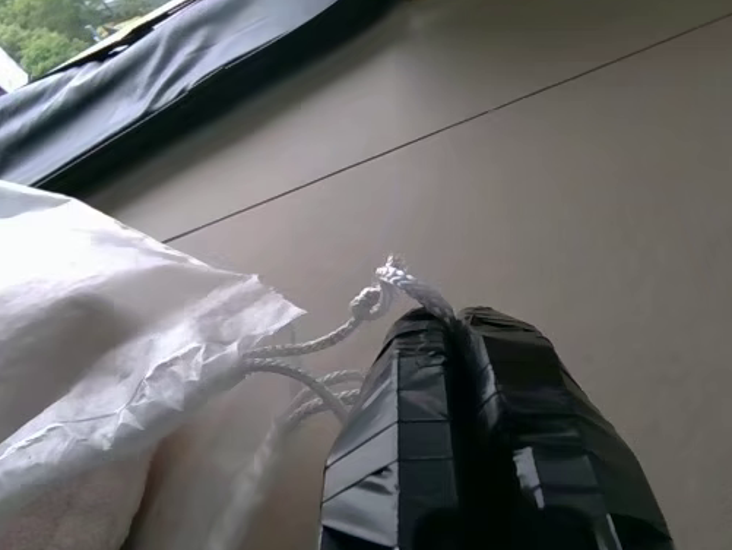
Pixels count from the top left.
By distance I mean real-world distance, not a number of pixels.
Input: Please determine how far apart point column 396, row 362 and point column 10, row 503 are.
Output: ~8.0 centimeters
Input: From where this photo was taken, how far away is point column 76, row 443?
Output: Looks like 10.8 centimeters.
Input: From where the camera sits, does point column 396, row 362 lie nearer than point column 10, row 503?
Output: yes
